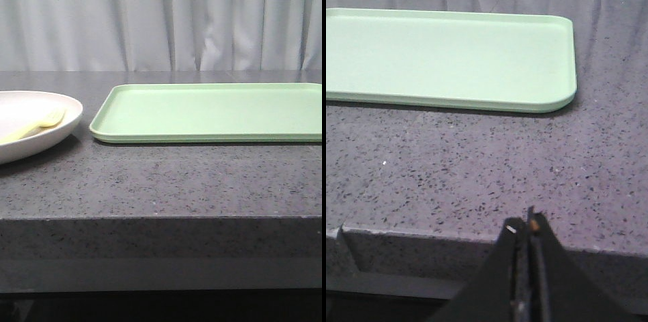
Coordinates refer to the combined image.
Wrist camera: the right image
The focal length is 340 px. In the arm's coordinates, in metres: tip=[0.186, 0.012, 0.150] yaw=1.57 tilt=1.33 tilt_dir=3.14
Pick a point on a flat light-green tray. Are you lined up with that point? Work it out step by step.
Flat light-green tray: pixel (440, 59)
Where the gripper would land if lowered straight down: (531, 316)
Gap right in the image ≈ -0.088 m
Gap up in the image ≈ 0.277 m
Image right, in the arm's axes = (cos(yaw), sin(yaw)) = (cos(1.57), sin(1.57)) = (0.001, 1.000)
Image up, in the arm's axes = (-sin(yaw), cos(yaw)) = (-1.000, 0.001)
Move = gap right * image right + gap up * image up = -0.088 * (0.001, 1.000) + 0.277 * (-1.000, 0.001) = (-0.277, -0.088) m
Target = tip + move = (0.186, 0.012) + (-0.277, -0.088) = (-0.091, -0.076) m
Distance to move = sqrt((-0.277)^2 + (-0.088)^2) = 0.291 m
Lined up (within 0.02 m)? 0.291 >= 0.02, so no
